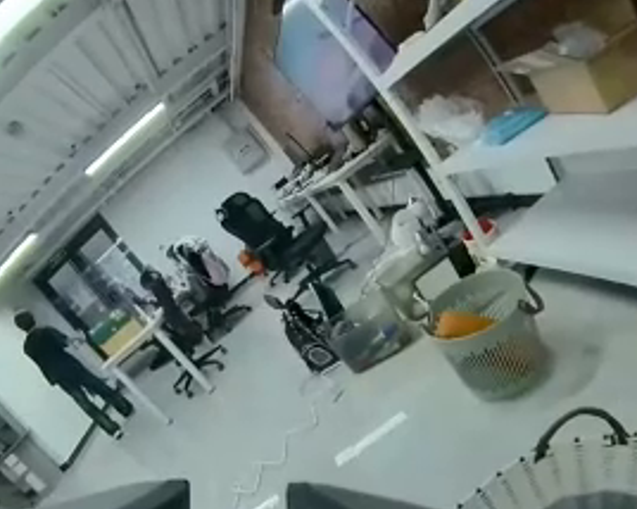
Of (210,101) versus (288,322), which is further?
(210,101)

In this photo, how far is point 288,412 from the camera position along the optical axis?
1.783 m

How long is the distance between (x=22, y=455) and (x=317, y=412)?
397.8 cm

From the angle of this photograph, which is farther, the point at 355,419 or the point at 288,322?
the point at 288,322

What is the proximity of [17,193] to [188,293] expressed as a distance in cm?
238.0

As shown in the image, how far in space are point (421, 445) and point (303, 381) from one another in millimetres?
1000

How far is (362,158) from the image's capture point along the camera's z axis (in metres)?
2.594

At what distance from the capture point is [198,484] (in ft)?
5.307

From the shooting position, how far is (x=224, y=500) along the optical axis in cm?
137.9

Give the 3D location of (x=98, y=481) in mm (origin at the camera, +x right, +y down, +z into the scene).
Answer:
(-1903, 2000, 2418)

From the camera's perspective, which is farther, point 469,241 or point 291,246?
point 291,246

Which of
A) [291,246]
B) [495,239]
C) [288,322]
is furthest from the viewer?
[291,246]

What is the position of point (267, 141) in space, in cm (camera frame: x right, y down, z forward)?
(-71.0, -167.4, 530.8)

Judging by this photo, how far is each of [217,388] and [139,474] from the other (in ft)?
3.000

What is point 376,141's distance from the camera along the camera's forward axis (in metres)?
2.699

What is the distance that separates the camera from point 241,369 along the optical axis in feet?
9.079

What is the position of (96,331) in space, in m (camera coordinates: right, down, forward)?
(-1.704, 0.563, 2.406)

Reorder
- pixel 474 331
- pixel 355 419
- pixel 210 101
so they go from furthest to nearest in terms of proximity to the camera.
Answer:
pixel 210 101 → pixel 355 419 → pixel 474 331

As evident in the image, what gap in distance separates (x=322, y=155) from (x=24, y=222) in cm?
383.4

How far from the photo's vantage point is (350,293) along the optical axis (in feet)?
9.068

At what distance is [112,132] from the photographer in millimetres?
3923

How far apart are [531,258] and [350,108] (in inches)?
54.20

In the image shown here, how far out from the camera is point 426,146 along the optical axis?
4.949 feet
